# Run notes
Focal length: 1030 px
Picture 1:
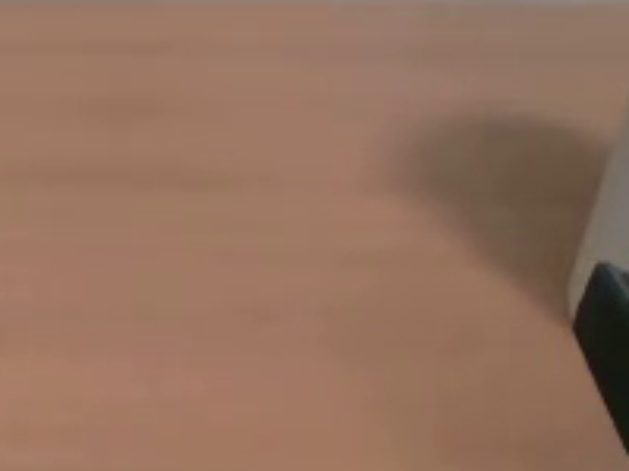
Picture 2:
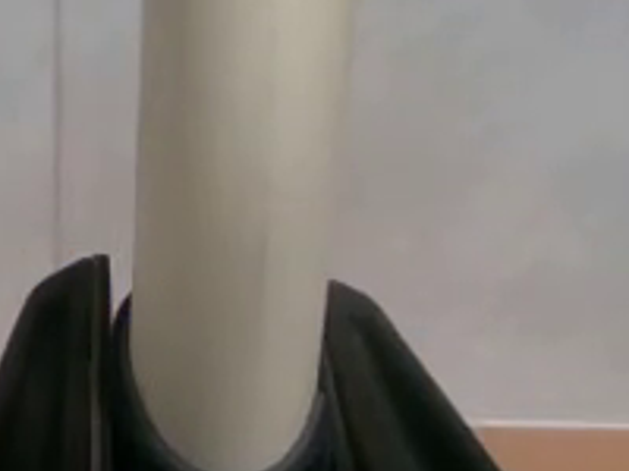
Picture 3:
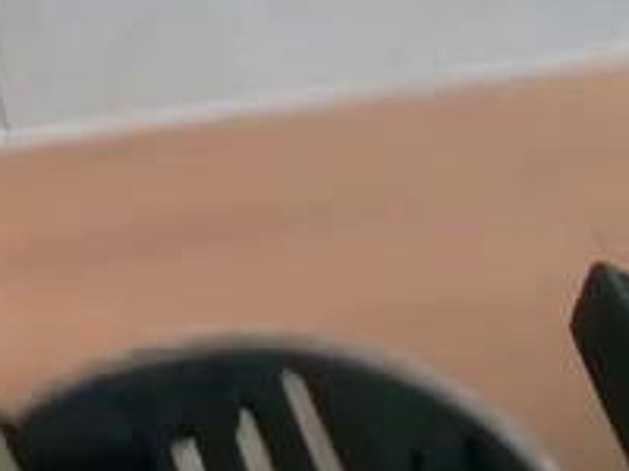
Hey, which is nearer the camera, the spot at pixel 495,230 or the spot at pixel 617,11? the spot at pixel 495,230
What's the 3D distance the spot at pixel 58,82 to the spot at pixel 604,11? 36.3 cm
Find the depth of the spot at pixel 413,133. 68.8 cm
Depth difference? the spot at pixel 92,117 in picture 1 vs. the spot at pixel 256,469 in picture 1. 28.0 cm
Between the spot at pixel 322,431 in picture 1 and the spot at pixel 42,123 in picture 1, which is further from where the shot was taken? the spot at pixel 42,123 in picture 1
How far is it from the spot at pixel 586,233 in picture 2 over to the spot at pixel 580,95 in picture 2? 10.1 cm
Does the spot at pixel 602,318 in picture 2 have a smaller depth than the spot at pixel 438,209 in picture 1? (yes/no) no
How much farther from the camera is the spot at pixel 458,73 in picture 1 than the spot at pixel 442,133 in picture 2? 13.5 cm
